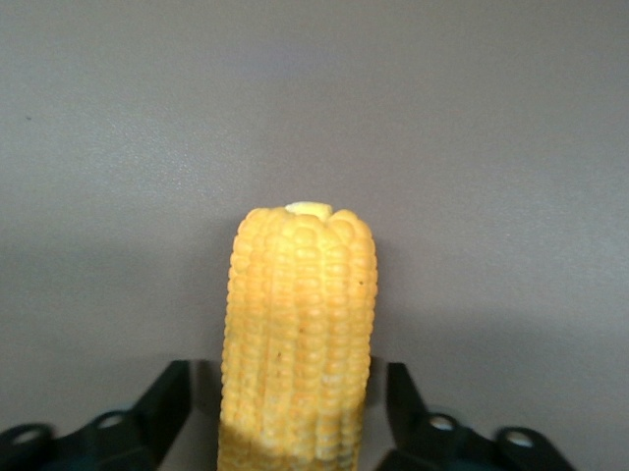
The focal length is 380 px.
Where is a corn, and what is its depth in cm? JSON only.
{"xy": [300, 325], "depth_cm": 11.1}
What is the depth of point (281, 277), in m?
0.112
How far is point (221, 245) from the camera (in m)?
0.157
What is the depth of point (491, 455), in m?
0.101
